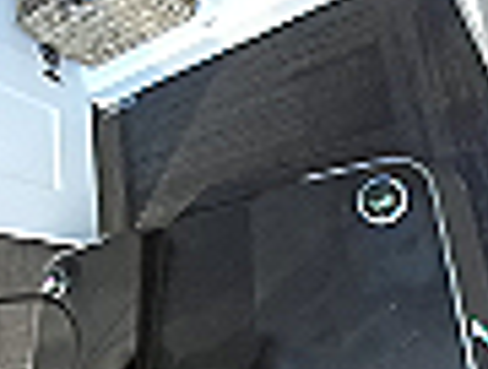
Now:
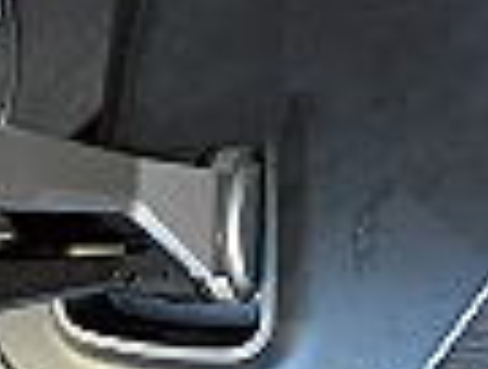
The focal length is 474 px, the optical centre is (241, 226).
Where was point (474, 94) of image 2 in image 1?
[385, 327]
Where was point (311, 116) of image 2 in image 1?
[277, 351]
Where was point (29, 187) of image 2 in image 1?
out of view
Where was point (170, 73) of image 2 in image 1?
[183, 317]
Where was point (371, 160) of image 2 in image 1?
out of view
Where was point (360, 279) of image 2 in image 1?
out of view
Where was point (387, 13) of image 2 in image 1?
[318, 269]
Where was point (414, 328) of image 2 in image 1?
out of view
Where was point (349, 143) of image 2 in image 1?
out of view
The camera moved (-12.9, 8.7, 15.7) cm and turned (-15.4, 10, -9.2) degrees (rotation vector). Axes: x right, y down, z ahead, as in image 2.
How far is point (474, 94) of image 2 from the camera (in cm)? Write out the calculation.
Match in image 1: (385, 327)
Lens distortion: small
With the camera's turn undone = (385, 327) rotated by (15.4, -10, 9.2) degrees = (289, 211)
Shift in x = 289 − 474 = -185 px
Pixels from centre = 289 − 241 = 48 px
Depth = (focal length × move right − pixels from centre × move ahead) ÷ shift = (474 × (-12.9) − 48 × 15.7) ÷ (-185) = (-6114.6 − 753.6) ÷ (-185) = -6868.2 ÷ (-185) = 37.1 cm
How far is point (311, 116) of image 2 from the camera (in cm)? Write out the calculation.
Match in image 1: (277, 351)
Lens distortion: small
With the camera's turn undone = (277, 351) rotated by (15.4, -10, 9.2) degrees = (184, 219)
Shift in x = 184 − 311 = -127 px
Pixels from centre = 184 − 241 = -57 px
Depth = (focal length × move right − pixels from centre × move ahead) ÷ shift = (474 × (-12.9) − (-57) × 15.7) ÷ (-127) = (-6114.6 − (-894.9)) ÷ (-127) = -5219.7 ÷ (-127) = 41.1 cm
